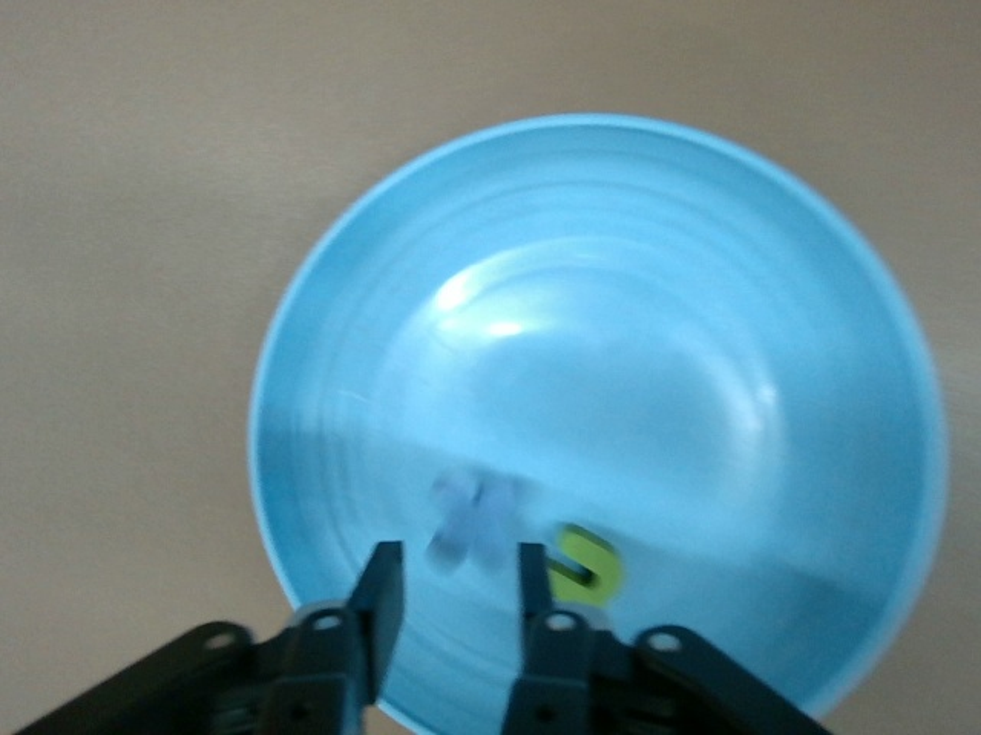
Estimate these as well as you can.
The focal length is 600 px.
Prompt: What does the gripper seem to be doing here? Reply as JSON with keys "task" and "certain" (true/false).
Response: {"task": "picking up or dropping off a small letter-shaped piece at the dish", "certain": false}

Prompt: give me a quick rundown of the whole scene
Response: A shiny light blue dish sits on a plain tan surface, with two black gripper fingers reaching in from the bottom edge. Near the fingers there's a yellow-green piece that looks like an S and a blurry pale blue-purple piece that looks like an X. A shadow falls across the lower part of the dish.

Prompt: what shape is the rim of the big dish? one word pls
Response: Round

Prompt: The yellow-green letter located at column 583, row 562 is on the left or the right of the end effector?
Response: Right

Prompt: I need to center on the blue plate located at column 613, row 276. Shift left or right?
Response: Right

